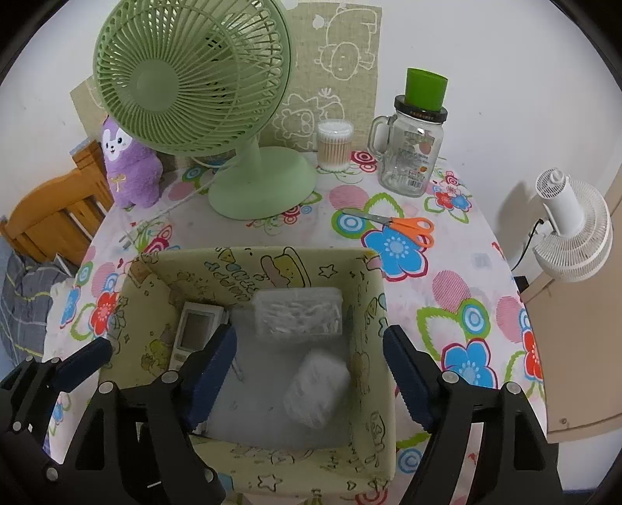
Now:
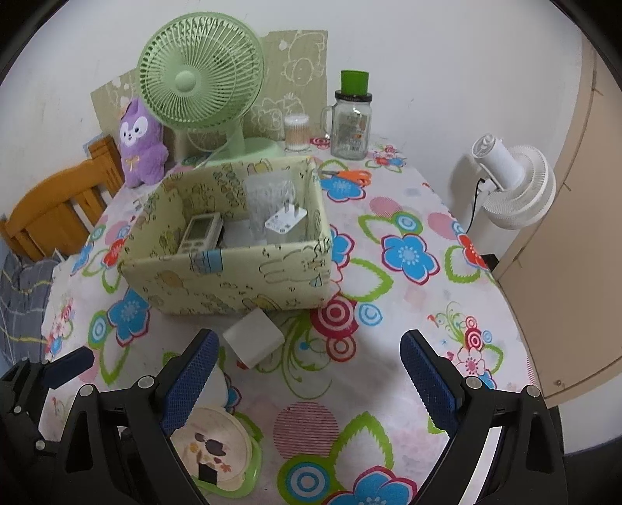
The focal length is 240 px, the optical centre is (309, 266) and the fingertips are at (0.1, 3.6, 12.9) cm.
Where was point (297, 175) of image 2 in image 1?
[346, 276]
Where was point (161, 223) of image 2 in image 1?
[139, 338]
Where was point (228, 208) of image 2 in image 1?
[234, 301]
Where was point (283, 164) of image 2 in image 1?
[322, 261]
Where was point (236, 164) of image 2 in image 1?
[242, 253]
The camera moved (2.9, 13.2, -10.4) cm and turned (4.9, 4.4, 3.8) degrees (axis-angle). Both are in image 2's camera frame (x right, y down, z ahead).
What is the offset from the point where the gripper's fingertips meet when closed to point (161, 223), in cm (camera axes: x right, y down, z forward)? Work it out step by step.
In image 1: (139, 338)
Lens distortion: too large to triangulate
Estimated depth ~ 24.3 cm
Right of the camera ~ -17.6 cm
Down from the camera ~ -5.1 cm
Offset = (right, down, depth) - fingertips = (-17.6, -5.1, 24.3) - (0.1, 3.6, 12.9) = (-17.7, -8.7, 11.4) cm
Between the fingers? no
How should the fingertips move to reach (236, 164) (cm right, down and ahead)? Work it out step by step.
In image 1: (242, 253)
Lens distortion: too large to triangulate
Estimated depth ~ 26.4 cm
Right of the camera ~ -8.8 cm
Down from the camera ~ -12.4 cm
Offset = (right, down, depth) - fingertips = (-8.8, -12.4, 26.4) - (0.1, 3.6, 12.9) = (-8.9, -16.0, 13.5) cm
Between the fingers? no
